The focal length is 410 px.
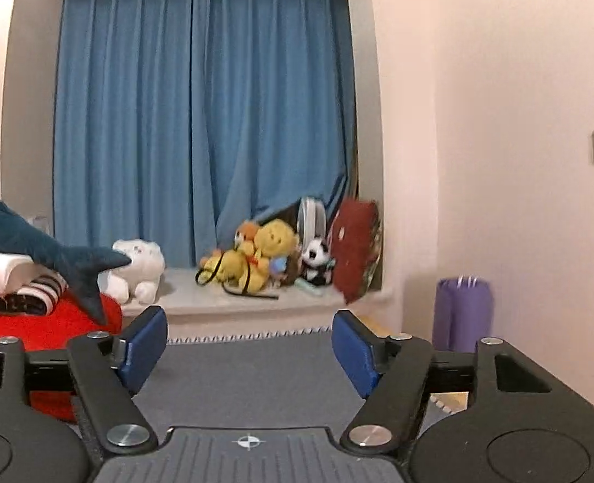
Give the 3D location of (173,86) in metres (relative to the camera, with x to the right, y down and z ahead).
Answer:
(-0.623, -0.795, 1.935)

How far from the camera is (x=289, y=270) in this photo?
5.455ft

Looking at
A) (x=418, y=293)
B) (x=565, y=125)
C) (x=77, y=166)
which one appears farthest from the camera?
(x=77, y=166)

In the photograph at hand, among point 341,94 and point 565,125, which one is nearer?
point 565,125

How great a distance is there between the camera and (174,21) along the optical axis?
189.7 centimetres

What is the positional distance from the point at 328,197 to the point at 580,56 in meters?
1.429

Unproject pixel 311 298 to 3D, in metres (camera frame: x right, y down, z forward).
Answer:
(0.057, 0.216, 1.551)

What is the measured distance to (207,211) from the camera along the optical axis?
2.014 m

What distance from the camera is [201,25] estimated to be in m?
1.936

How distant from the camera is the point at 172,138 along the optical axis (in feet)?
6.447

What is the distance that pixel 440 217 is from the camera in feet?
5.087

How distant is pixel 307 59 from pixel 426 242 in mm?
1195

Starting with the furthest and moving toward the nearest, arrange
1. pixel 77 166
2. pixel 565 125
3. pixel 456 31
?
pixel 77 166, pixel 456 31, pixel 565 125

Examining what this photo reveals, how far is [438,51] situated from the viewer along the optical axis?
145.4 centimetres

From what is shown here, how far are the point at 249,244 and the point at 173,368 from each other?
625mm

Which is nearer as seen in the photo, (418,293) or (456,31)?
(456,31)

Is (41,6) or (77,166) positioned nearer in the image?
(41,6)

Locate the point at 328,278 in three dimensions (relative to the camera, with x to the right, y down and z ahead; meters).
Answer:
(0.130, 0.151, 1.668)

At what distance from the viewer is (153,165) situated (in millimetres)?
1957

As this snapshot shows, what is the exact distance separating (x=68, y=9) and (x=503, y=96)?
7.008 ft

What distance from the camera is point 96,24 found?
1788 mm

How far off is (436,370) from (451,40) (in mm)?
1611

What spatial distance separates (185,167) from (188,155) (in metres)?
0.064
